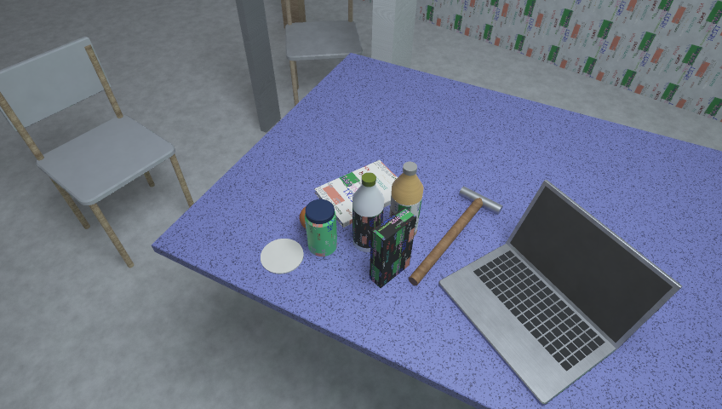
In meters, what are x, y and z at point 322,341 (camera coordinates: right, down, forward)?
(-0.161, 0.567, 1.872)

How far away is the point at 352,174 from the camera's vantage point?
120.3 cm

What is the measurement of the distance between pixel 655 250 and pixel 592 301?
28.8cm

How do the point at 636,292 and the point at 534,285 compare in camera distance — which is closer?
the point at 636,292

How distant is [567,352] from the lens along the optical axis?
34.37 inches

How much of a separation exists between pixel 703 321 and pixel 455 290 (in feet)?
1.683

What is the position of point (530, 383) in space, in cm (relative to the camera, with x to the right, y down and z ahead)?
(31.2, 33.0, 83.3)

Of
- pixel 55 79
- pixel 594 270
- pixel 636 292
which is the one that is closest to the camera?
pixel 636 292

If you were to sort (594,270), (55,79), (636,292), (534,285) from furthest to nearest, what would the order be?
(55,79) → (534,285) → (594,270) → (636,292)

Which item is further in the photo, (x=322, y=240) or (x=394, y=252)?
(x=322, y=240)

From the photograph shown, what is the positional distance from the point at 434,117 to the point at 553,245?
0.605m

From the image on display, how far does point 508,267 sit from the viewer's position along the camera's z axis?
1.007 metres

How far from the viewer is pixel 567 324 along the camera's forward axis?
914mm

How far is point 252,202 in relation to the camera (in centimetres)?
115.2

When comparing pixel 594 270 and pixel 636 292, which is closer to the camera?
pixel 636 292

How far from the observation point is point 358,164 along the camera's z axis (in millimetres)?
1252

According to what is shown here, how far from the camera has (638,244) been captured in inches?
42.11

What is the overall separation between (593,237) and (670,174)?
0.557m

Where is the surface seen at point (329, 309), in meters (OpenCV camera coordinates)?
(-0.065, 0.221, 0.946)

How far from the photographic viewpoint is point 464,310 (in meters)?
0.934

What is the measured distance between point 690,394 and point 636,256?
280 millimetres

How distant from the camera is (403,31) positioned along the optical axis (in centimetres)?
214.3

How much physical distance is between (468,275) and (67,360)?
1.698 metres
